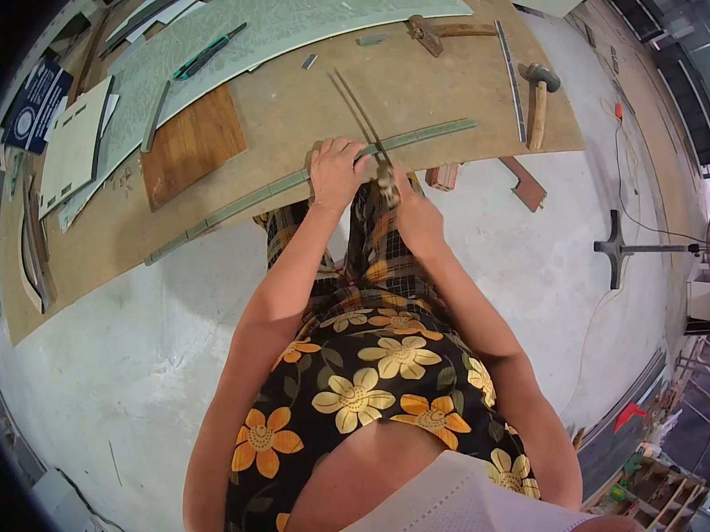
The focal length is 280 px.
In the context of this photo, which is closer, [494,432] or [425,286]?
[494,432]

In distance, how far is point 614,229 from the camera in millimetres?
1026

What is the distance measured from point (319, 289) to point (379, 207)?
0.187m

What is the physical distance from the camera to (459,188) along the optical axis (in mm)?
1015

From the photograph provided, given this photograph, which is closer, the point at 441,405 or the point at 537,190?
the point at 441,405

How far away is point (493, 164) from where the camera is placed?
1.006m

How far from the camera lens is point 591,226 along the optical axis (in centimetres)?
104.4

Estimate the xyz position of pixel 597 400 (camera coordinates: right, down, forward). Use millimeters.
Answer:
(1449, 842, 1024)

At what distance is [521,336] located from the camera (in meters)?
1.047

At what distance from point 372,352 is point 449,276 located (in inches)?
6.88

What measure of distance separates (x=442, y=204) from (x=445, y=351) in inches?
33.62

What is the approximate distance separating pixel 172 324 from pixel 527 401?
1150mm

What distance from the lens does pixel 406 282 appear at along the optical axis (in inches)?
18.00

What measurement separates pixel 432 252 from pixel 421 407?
0.757 ft

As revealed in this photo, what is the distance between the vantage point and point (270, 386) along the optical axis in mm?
227

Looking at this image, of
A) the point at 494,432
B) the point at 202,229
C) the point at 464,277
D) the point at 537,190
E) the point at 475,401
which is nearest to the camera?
the point at 494,432

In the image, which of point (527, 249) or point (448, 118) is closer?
point (448, 118)

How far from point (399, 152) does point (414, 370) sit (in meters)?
0.365

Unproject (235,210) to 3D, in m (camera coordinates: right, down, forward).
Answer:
(-0.203, -0.093, 0.426)

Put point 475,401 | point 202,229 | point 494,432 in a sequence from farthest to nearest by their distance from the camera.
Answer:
1. point 202,229
2. point 475,401
3. point 494,432

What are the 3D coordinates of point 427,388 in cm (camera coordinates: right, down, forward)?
(6.7, 11.7, 23.7)

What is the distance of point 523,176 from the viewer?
100.7cm

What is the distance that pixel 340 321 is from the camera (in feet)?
1.287
